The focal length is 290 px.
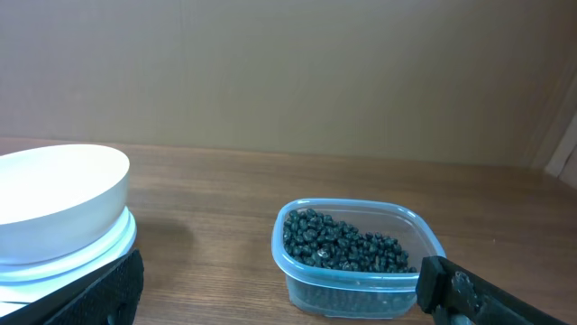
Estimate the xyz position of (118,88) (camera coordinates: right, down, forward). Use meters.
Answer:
(-0.342, -0.151, 0.594)

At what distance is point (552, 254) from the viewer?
388 mm

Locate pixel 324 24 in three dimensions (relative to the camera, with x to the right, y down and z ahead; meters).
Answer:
(0.070, -0.250, 0.532)

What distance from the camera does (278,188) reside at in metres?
0.503

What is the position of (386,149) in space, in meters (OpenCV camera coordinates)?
(0.219, -0.027, 0.634)

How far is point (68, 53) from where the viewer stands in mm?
569

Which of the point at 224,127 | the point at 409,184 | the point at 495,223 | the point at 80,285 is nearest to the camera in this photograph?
the point at 80,285

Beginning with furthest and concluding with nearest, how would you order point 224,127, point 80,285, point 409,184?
point 224,127, point 409,184, point 80,285

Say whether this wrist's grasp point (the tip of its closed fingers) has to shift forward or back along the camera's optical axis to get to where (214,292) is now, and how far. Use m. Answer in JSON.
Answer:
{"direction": "forward", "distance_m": 0.212}

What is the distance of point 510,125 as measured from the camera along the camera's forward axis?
0.601 m

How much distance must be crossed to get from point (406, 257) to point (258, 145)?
398 mm

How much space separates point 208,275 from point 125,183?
13.6 cm

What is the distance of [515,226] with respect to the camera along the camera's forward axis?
1.447 feet

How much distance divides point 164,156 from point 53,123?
274 millimetres

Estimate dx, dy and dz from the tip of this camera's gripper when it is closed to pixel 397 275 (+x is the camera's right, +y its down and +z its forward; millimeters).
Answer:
(93, 60, 147)

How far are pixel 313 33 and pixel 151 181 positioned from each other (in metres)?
0.393

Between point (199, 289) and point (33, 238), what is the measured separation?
6.10 inches

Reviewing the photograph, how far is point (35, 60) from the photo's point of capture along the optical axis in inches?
22.71

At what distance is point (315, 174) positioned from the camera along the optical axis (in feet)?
1.824

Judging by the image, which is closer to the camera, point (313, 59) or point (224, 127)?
point (313, 59)

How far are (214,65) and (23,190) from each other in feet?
1.178

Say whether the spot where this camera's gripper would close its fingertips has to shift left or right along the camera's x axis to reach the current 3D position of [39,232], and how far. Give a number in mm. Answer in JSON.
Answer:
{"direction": "left", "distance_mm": 211}

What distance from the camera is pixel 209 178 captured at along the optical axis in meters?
0.524

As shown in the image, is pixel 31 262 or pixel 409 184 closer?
pixel 31 262

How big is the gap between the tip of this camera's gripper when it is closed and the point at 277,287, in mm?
243

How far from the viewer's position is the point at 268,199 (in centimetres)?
47.2

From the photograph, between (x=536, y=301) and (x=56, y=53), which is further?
(x=56, y=53)
